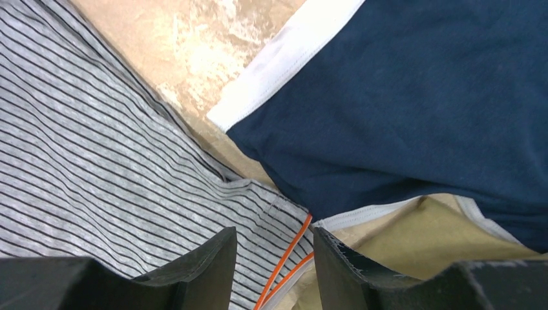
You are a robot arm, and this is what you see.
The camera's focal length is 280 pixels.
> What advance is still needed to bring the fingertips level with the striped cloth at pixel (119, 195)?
~0.036 m.
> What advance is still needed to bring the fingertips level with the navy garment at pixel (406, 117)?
~0.050 m.
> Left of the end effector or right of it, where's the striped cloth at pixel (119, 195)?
Left.
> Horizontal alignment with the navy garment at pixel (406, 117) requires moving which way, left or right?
Right.
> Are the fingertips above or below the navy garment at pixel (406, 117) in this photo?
Below.
